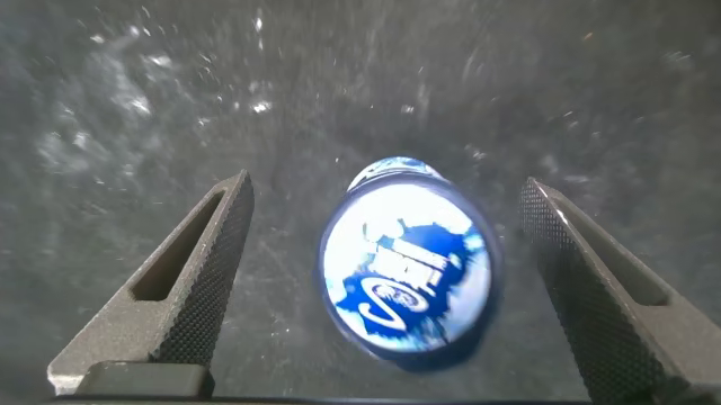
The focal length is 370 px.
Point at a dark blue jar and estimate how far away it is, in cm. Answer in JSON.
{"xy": [409, 258], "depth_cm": 9.0}
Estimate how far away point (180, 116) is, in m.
0.170
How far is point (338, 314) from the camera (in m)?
0.094
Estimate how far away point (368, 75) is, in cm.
16.0
